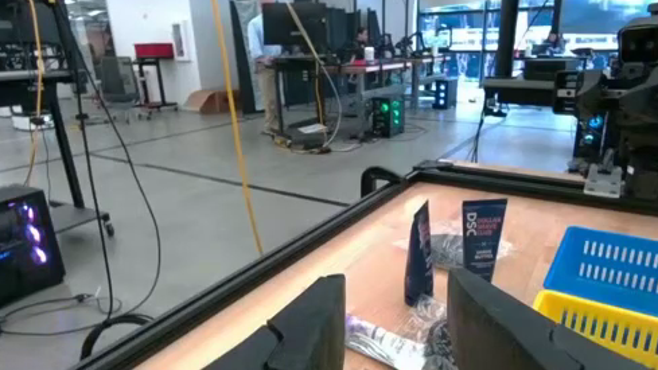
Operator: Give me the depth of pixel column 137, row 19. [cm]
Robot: The depth is 593 cm.
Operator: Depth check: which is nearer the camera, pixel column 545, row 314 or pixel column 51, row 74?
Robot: Pixel column 545, row 314 is the nearer one.
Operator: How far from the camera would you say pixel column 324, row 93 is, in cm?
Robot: I'd estimate 520 cm.
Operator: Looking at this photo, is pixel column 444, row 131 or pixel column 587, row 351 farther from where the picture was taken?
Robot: It's pixel column 444, row 131.
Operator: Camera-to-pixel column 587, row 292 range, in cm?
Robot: 43 cm or so.
